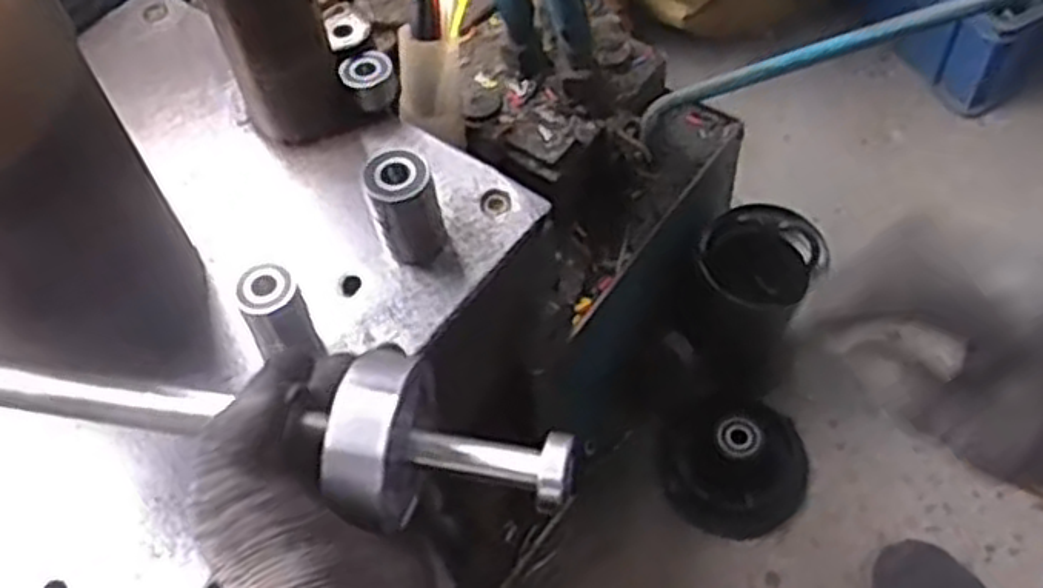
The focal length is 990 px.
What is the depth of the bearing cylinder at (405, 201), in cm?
57.7
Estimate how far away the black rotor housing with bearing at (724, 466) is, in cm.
94.5
